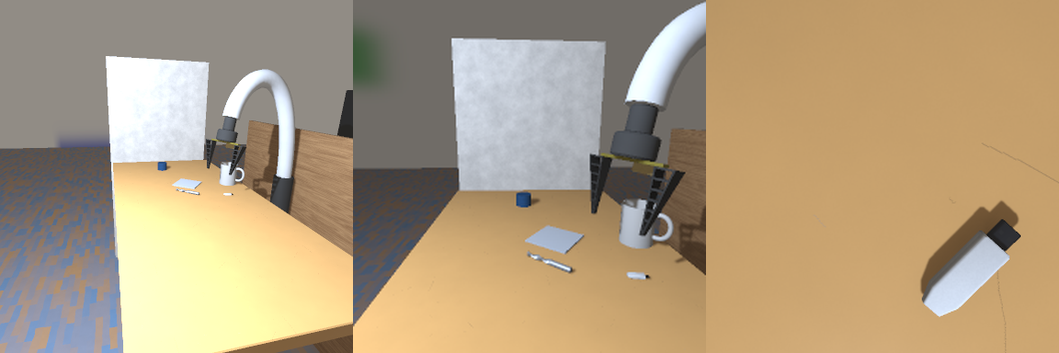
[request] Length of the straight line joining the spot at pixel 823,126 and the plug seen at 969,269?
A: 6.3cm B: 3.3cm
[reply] A
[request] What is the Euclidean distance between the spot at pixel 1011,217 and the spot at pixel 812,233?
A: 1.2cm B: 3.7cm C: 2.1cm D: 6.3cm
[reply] D
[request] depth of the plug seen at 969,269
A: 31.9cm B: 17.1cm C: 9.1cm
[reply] B
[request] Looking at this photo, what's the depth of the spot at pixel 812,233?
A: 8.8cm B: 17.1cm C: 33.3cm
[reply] B
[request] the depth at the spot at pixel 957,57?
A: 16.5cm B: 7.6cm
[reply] A
